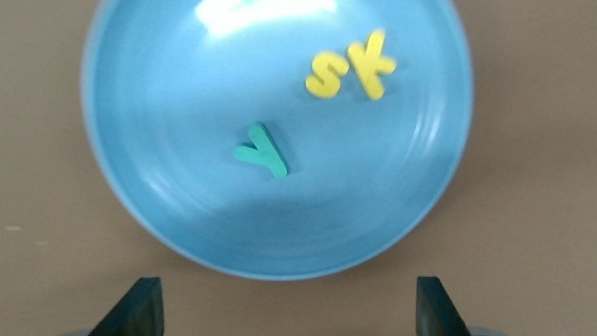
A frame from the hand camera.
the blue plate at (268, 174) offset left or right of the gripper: 2 cm to the left
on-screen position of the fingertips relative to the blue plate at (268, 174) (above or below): Below
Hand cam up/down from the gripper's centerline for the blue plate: Up
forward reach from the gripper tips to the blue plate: 9 cm
